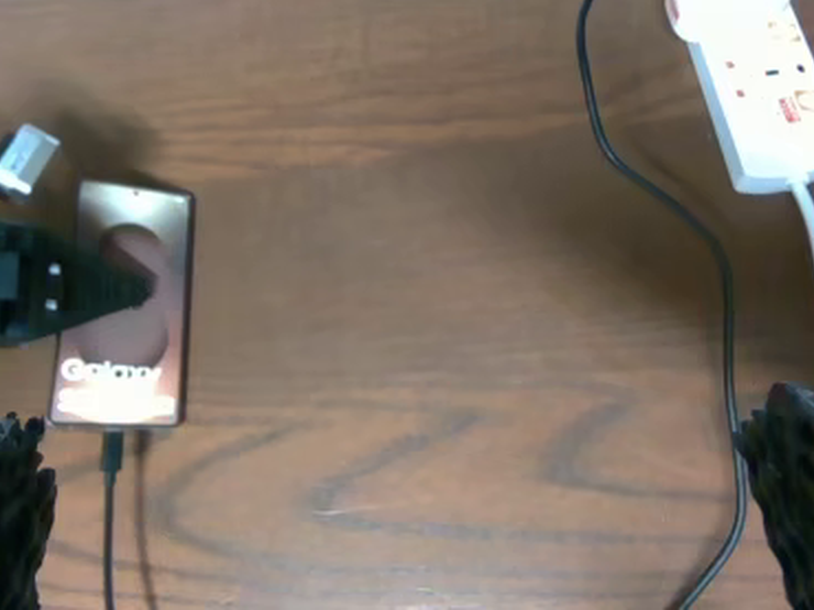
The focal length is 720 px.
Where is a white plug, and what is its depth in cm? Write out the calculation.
Position in the image: (784, 144)
Opposite edges: (696, 70), (802, 34)
Size in the image = √((802 - 696)² + (70 - 34)²) = 112 px
True size ≈ 7.0 cm
Depth = focal length × true size / size in the image = 720 × 7.0 / 112 = 45.0 cm
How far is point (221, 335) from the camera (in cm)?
46.6
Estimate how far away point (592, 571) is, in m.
0.368
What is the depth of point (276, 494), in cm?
41.6
